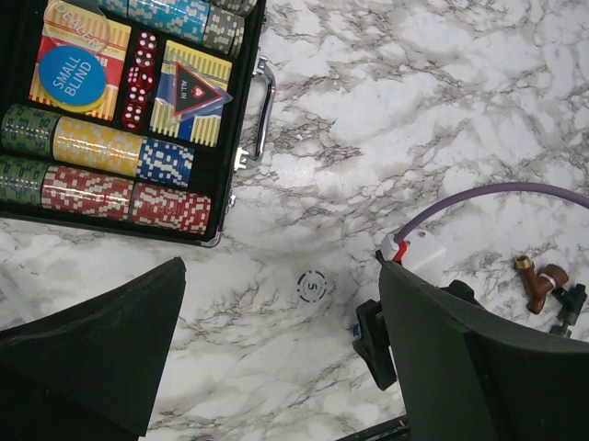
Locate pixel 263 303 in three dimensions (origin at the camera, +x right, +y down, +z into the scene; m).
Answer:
(-0.040, 0.094, 0.428)

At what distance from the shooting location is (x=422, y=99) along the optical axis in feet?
1.67

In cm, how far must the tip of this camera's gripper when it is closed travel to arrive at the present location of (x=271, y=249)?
28.1

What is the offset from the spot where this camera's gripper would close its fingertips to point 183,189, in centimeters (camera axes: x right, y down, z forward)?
(-10.6, -5.4, 20.7)

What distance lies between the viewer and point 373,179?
0.48 metres

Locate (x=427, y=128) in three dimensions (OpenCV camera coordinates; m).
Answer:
(0.187, -0.139, 0.514)

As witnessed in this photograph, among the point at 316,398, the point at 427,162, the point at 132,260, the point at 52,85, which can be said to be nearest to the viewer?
the point at 52,85

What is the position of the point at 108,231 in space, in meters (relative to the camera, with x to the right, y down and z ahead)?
(-0.176, 0.007, 0.334)

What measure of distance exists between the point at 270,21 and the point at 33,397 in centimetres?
44.3

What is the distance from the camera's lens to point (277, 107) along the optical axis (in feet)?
1.39

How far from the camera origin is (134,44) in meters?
0.34

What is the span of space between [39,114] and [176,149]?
0.367 feet

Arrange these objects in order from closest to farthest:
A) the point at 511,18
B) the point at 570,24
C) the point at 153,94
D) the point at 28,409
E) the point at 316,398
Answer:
the point at 28,409 → the point at 153,94 → the point at 316,398 → the point at 511,18 → the point at 570,24

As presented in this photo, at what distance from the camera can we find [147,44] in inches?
13.44

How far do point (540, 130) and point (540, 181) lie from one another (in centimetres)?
8.8

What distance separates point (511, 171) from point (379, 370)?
0.42m

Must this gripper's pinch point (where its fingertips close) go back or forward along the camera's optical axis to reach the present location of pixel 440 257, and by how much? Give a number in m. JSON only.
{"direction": "forward", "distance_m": 0.180}

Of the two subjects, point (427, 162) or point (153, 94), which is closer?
point (153, 94)

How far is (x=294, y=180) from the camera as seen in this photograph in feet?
1.44

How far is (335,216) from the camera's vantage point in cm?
46.1

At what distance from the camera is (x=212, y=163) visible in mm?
370

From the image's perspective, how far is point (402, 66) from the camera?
1.615 feet

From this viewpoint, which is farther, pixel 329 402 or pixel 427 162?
pixel 427 162

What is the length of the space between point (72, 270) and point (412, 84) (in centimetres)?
47.5

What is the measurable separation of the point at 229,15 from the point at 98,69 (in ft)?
0.44

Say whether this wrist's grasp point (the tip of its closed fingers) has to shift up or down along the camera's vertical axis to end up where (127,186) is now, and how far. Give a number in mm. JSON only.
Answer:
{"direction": "up", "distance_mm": 53}

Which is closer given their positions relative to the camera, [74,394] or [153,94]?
[74,394]
